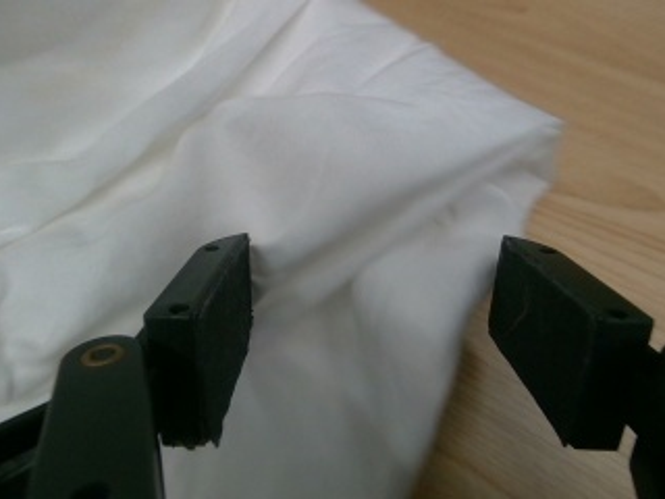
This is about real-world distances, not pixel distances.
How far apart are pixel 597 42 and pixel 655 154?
0.163ft

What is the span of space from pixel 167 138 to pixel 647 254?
6.37 inches

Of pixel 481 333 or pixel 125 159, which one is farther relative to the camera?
pixel 125 159

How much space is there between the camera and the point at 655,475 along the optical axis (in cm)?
6.3

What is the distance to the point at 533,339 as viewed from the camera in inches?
3.34

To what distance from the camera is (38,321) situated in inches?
5.08

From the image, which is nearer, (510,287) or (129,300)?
(510,287)

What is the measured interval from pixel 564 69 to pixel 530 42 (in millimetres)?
16

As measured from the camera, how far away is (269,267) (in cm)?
11.9

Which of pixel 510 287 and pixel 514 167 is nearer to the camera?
pixel 510 287

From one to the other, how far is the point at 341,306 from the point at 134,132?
0.354 feet

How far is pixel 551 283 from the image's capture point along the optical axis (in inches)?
3.13

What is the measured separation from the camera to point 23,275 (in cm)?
13.6

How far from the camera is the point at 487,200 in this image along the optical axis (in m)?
0.130

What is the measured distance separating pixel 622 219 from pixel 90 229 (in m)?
0.165

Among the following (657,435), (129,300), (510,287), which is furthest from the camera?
(129,300)

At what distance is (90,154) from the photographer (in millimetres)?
166

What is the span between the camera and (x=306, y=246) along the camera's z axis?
0.120 meters

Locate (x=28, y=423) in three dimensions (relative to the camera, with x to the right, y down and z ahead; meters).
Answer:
(-0.044, 0.025, 0.064)

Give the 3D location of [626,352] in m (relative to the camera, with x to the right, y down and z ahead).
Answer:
(0.044, 0.015, 0.068)

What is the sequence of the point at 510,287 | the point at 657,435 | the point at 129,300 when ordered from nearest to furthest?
the point at 657,435
the point at 510,287
the point at 129,300

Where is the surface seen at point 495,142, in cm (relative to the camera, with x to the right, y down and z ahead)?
(4.8, -3.1, 13.3)

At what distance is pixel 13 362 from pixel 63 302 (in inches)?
0.88
